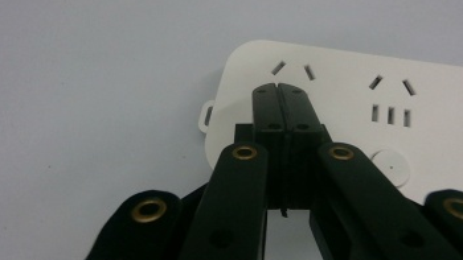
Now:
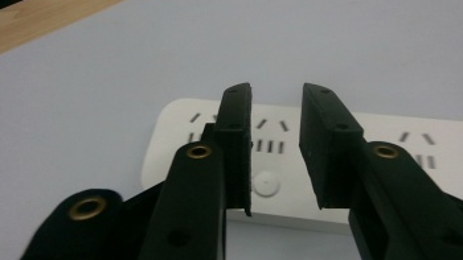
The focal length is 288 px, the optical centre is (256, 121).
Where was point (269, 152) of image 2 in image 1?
[388, 123]
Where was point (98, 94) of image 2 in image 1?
[132, 33]
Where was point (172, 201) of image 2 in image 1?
on the gripper
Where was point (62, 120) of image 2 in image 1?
[87, 64]
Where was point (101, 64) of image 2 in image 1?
out of view
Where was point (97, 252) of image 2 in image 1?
on the gripper
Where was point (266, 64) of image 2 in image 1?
[354, 4]
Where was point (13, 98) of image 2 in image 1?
[24, 32]
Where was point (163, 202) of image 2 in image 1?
on the gripper
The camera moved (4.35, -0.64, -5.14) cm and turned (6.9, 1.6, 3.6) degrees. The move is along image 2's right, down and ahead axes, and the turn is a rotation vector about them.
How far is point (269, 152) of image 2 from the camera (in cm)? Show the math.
Same point in image 1: (388, 123)
Lens distortion: small
With the camera's turn undone = (388, 123) rotated by (-6.9, -1.6, -3.6) degrees = (380, 150)
Shift in x = 380 - 269 = 111 px
Pixels from centre = 380 - 256 = 124 px
Depth = (focal length * move right - pixels from centre * move ahead) / shift = (288 * 4.35 - 124 * (-5.14)) / 111 = (1252.8 - (-637.36)) / 111 = 1890.16 / 111 = 17.0 cm
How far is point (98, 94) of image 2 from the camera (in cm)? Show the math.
Same point in image 1: (132, 33)
Lens distortion: small
With the camera's turn undone = (132, 33) rotated by (-6.9, -1.6, -3.6) degrees = (122, 77)
Shift in x = 122 - 98 = 24 px
Pixels from centre = 122 - 256 = -134 px
Depth = (focal length * move right - pixels from centre * move ahead) / shift = (288 * 4.35 - (-134) * (-5.14)) / 24 = (1252.8 - 688.76) / 24 = 564.04 / 24 = 23.5 cm
